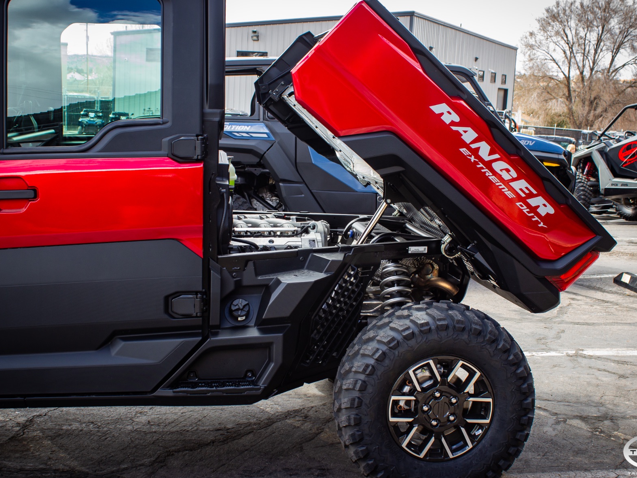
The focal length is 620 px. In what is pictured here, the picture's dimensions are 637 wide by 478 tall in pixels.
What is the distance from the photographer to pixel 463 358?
278 cm

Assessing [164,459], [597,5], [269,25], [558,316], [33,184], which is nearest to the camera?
[33,184]

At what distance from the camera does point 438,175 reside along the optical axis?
2686 mm

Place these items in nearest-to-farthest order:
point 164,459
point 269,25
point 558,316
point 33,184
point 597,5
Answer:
point 33,184 → point 164,459 → point 558,316 → point 269,25 → point 597,5

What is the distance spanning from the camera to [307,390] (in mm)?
4161

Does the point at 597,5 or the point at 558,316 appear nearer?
the point at 558,316

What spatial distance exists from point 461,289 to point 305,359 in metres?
1.17

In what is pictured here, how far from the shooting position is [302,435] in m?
3.48

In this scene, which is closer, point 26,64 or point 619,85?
point 26,64

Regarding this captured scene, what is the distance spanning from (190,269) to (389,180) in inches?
38.3

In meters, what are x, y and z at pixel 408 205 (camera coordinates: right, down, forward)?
(0.53, -0.20, 3.66)

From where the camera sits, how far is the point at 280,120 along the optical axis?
141 inches

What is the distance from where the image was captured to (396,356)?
270cm

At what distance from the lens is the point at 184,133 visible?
2.53 metres

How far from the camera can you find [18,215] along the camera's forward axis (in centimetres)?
242

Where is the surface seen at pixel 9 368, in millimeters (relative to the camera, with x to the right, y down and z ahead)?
(-1273, 532, 2529)

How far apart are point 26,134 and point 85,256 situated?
54 centimetres

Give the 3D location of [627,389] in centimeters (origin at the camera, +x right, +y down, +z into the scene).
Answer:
(211, 103, 424)

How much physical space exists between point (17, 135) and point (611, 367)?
430 cm

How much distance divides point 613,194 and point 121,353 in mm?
12105

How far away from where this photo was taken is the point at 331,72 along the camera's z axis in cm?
259

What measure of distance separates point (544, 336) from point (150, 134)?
4.14 metres

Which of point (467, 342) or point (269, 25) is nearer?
point (467, 342)
